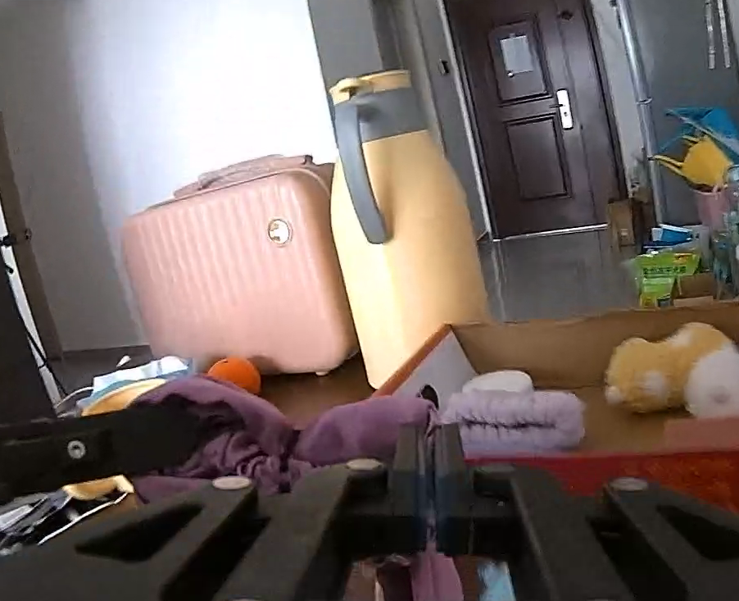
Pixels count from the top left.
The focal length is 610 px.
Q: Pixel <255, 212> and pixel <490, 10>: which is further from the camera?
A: Pixel <490, 10> is the farther one.
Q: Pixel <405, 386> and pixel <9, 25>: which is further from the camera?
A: Pixel <9, 25> is the farther one.
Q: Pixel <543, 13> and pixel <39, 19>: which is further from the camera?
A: Pixel <543, 13> is the farther one.
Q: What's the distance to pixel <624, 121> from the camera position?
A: Roughly 4.17 m from the viewpoint.
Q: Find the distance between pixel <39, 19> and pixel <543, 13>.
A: I get 3.75 m.
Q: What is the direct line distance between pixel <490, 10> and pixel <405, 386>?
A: Best guess: 4.69 m.
